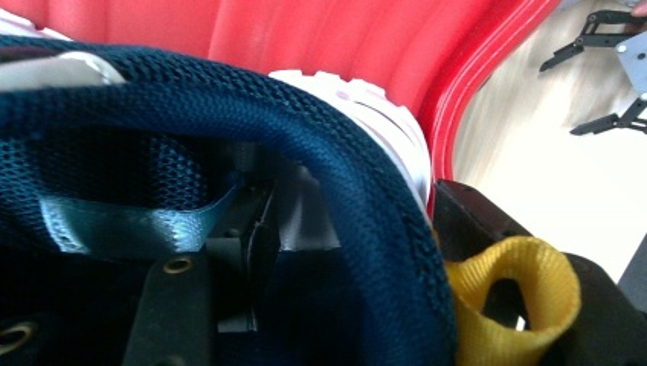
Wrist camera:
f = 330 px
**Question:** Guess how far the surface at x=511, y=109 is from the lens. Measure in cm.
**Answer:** Maybe 41.0 cm.

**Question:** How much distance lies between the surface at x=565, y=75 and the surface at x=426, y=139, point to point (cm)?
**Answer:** Approximately 35.9 cm.

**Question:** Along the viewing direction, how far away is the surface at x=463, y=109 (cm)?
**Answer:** 14.1 cm from the camera.

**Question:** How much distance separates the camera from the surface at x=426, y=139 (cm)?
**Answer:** Looks like 14.4 cm.

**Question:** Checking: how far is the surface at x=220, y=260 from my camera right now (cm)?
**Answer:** 7.3 cm, roughly.

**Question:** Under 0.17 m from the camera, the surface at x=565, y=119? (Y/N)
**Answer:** N

